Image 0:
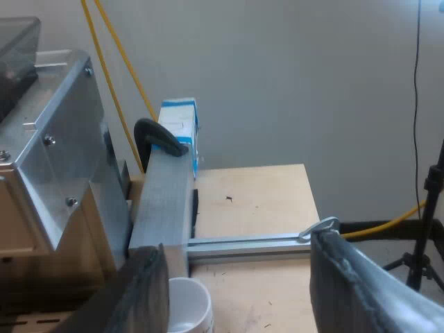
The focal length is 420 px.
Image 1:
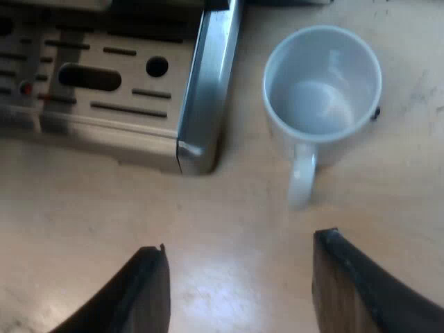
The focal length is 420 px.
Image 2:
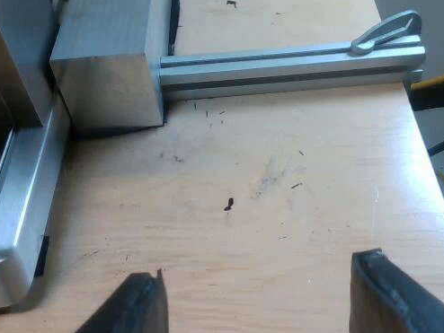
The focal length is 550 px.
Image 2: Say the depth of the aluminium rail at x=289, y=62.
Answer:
It's 0.49 m away.
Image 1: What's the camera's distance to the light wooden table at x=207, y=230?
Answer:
Its depth is about 0.38 m.
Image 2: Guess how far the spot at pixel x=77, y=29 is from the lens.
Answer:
About 0.47 m from the camera.
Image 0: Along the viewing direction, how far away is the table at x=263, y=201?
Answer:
Approximately 0.79 m.
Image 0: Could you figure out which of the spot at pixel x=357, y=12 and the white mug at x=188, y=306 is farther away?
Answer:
Looks like the spot at pixel x=357, y=12.
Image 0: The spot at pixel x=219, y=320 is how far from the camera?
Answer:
About 0.58 m.
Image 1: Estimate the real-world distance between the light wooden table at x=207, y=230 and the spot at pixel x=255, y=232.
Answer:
It comes to 0.04 m.
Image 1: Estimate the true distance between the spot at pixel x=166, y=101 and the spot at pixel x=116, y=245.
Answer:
I'd say 0.14 m.
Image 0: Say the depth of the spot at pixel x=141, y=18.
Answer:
It's roughly 1.23 m from the lens.
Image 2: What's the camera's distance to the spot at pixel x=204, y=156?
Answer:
Maybe 0.47 m.
